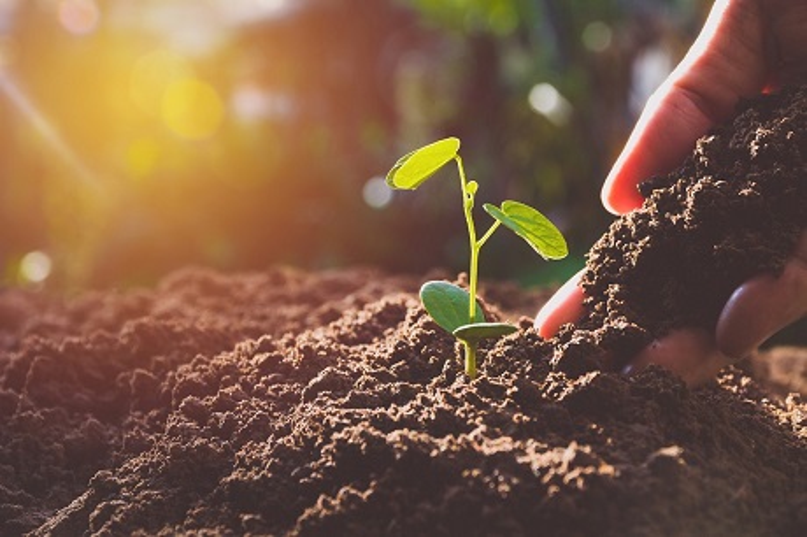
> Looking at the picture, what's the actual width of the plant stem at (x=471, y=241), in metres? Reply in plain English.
The plant stem at (x=471, y=241) measures 0.003 metres across.
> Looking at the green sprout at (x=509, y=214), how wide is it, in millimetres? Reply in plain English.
In reality, the green sprout at (x=509, y=214) is 39 millimetres wide.
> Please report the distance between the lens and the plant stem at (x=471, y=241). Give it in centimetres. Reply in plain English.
The z-distance from the camera to the plant stem at (x=471, y=241) is 37.9 centimetres.
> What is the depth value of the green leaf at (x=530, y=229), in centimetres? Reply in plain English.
Seen from the camera, the green leaf at (x=530, y=229) lies at a depth of 36.9 centimetres.
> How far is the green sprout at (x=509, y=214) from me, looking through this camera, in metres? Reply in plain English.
Measured from the camera, the green sprout at (x=509, y=214) is 0.368 metres away.
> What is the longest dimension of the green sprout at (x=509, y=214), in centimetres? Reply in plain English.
In the real world, the longest dimension of the green sprout at (x=509, y=214) is about 6.4 centimetres.
